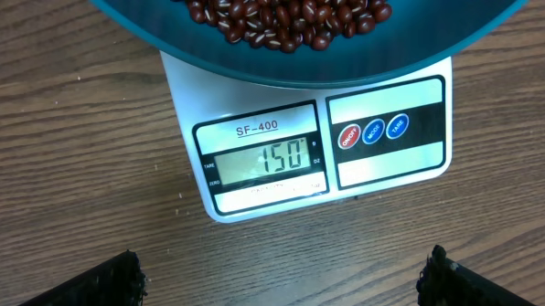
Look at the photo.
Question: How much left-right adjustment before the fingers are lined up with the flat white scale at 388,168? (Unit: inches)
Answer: Right: 2.4 in.

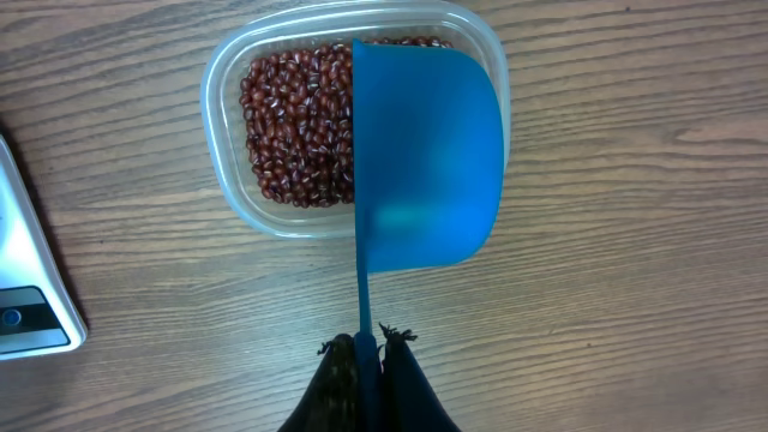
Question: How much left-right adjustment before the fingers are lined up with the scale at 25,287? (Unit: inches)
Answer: Left: 9.7 in.

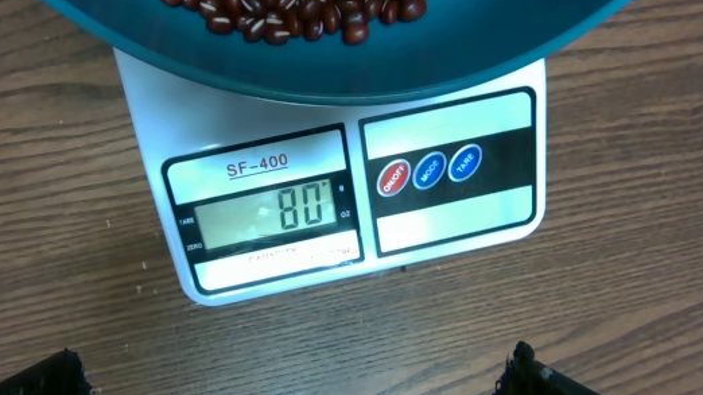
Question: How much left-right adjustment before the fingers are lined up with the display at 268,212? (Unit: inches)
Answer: Left: 0.5 in.

